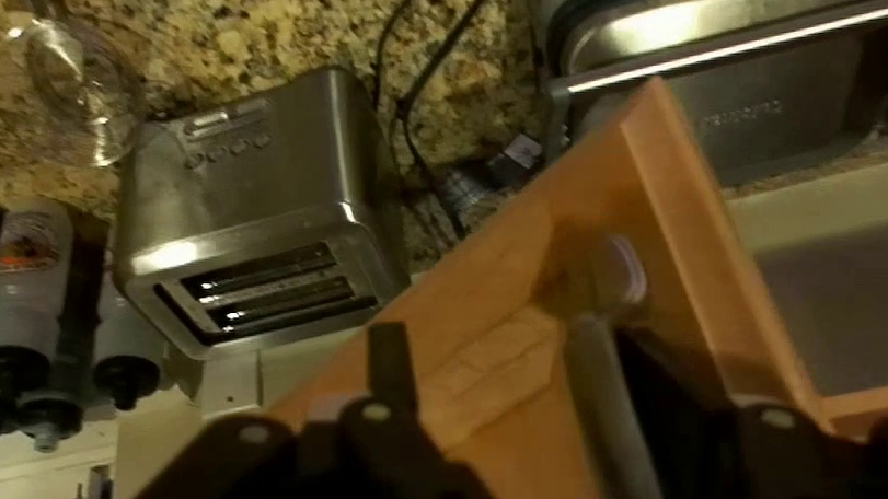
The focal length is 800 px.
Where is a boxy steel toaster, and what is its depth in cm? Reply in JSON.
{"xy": [260, 215], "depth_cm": 71.3}
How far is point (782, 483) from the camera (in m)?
0.10
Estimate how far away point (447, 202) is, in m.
0.81
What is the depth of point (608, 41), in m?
0.65
